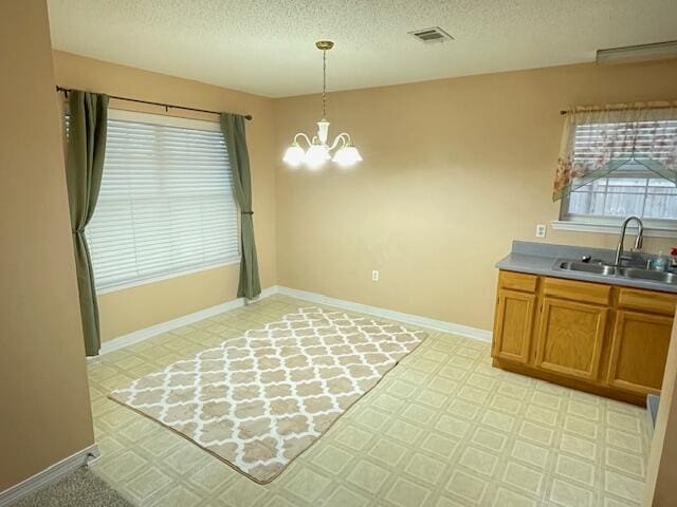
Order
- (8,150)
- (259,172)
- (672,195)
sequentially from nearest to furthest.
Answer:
(8,150), (672,195), (259,172)

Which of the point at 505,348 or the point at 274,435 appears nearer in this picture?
the point at 274,435

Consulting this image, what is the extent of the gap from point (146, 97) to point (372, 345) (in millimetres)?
3107

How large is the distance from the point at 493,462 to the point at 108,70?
4081mm

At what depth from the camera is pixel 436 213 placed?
163 inches

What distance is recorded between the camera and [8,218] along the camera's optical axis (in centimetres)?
188

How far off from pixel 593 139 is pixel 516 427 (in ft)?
7.55

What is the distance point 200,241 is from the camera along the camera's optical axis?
4461mm

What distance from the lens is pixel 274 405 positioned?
2904mm

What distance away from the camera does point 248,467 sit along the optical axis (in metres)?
2.29

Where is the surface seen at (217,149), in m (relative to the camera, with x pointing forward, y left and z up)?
(4.48, 1.33, 1.15)

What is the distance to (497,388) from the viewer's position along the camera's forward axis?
3.18 meters

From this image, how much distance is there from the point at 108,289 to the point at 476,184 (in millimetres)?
3526

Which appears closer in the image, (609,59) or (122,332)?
(609,59)

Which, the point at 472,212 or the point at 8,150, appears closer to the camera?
the point at 8,150

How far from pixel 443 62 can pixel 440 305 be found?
232 cm

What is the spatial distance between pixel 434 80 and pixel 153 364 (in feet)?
12.0

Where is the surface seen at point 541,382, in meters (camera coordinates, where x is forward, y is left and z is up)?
(3.27, -1.63, -1.04)

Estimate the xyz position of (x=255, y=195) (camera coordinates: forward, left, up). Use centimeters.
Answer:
(501, 102, 71)

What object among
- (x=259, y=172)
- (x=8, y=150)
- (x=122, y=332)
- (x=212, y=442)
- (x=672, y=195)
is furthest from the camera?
(x=259, y=172)

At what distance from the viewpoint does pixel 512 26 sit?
2.48 meters

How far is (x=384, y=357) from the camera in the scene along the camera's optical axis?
3.64 m

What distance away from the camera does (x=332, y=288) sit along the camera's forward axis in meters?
5.05
